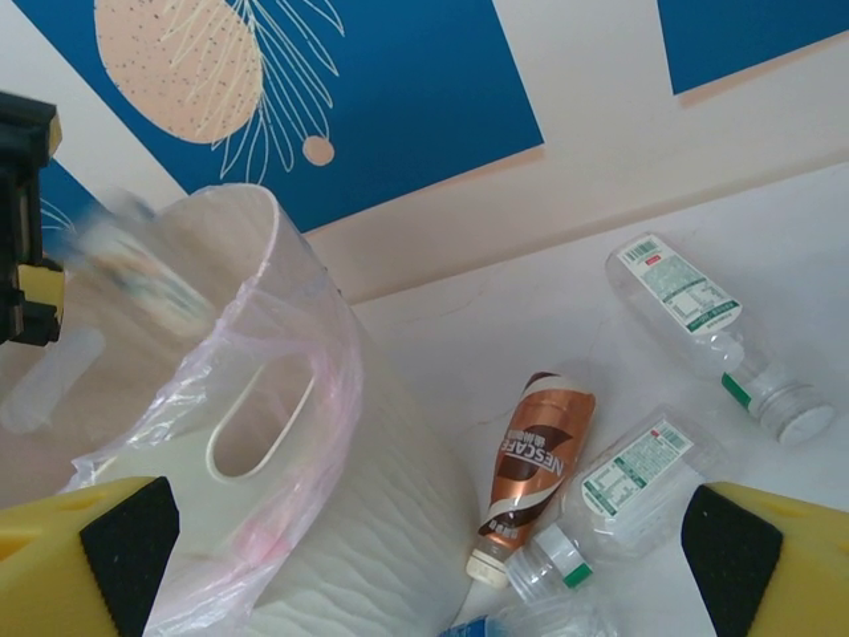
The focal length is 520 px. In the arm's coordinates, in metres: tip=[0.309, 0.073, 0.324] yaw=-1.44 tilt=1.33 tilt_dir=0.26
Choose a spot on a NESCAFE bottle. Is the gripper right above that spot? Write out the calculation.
NESCAFE bottle: at (537, 465)
Spot straight below the gripper: below the picture
Error right in the picture ≈ -0.040 m
Error up in the picture ≈ 0.166 m
Picture right, in the arm's axes = (cos(yaw), sin(yaw)) = (cos(-1.44), sin(-1.44)) = (0.130, -0.991)
Picture up, in the arm's axes = (-sin(yaw), cos(yaw)) = (0.991, 0.130)
Move = error right × picture right + error up × picture up = -0.040 × (0.130, -0.991) + 0.166 × (0.991, 0.130) = (0.159, 0.061) m
New position = tip + move = (0.309, 0.073) + (0.159, 0.061) = (0.468, 0.134) m
Length of the move = √(0.159² + 0.061²) = 0.170 m
Lined up (within 0.02 m)? 0.170 ≥ 0.02, so no
